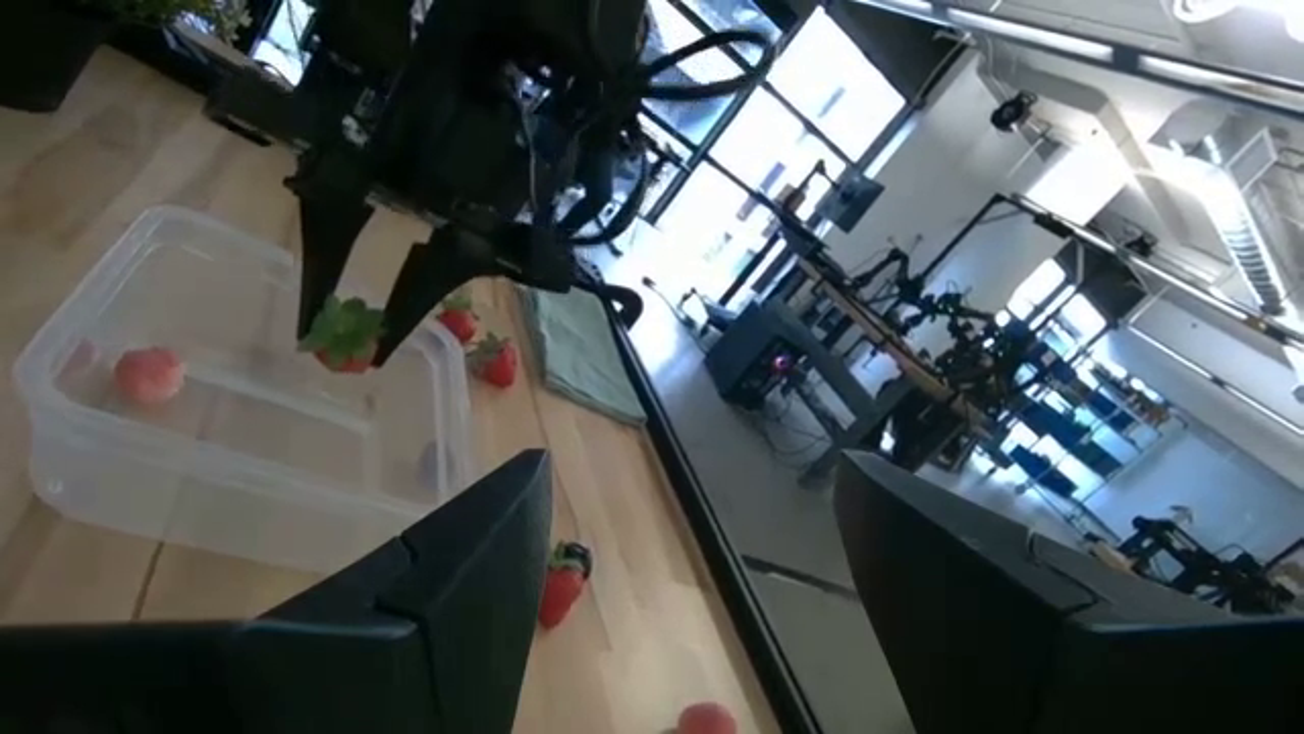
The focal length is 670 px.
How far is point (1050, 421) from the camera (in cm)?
434.7
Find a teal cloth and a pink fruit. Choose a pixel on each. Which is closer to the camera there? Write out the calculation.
Teal cloth: pixel (567, 327), depth ≈ 70.6 cm
Pink fruit: pixel (147, 370), depth ≈ 30.9 cm
Depths: 30.9 < 70.6
Closer: pink fruit
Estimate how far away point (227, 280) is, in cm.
35.8
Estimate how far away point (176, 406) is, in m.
0.327
